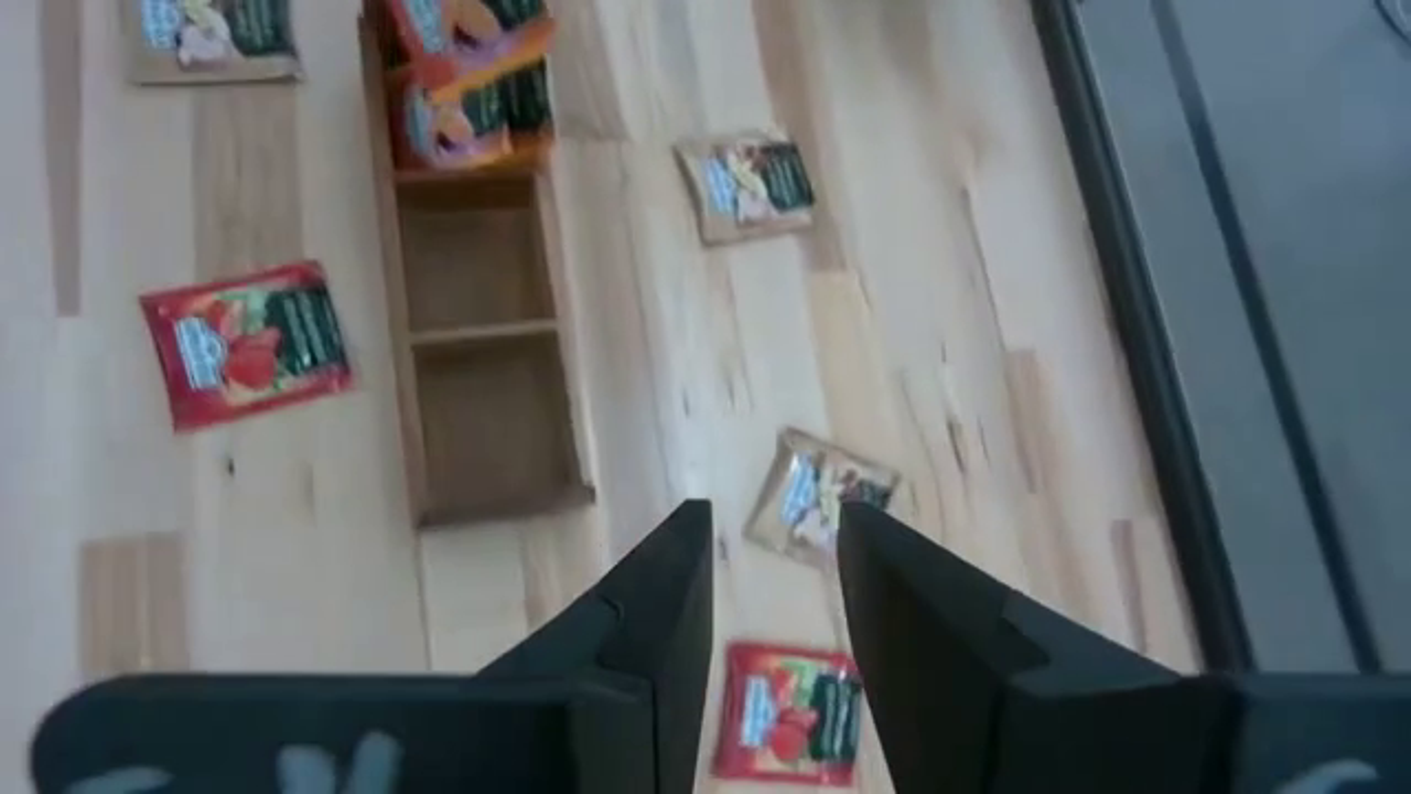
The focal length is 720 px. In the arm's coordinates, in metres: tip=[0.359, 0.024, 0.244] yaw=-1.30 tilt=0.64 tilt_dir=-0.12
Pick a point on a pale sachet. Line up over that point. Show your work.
Pale sachet: pixel (821, 495)
Going straight down, the gripper lands at: (586, 555)
Gap right in the image: about 0.124 m
Gap up in the image: about 0.032 m
Image right, in the arm's axes = (cos(yaw), sin(yaw)) = (cos(-1.30), sin(-1.30)) = (0.267, -0.964)
Image up, in the arm's axes = (-sin(yaw), cos(yaw)) = (0.964, 0.267)
Move = gap right * image right + gap up * image up = 0.124 * (0.267, -0.964) + 0.032 * (0.964, 0.267) = (0.064, -0.111) m
Goal = tip + move = (0.359, 0.024) + (0.064, -0.111) = (0.423, -0.087) m
Distance to move = sqrt(0.064^2 + (-0.111)^2) = 0.128 m
Lined up before the move (within 0.02 m)? 0.128 >= 0.02, so no
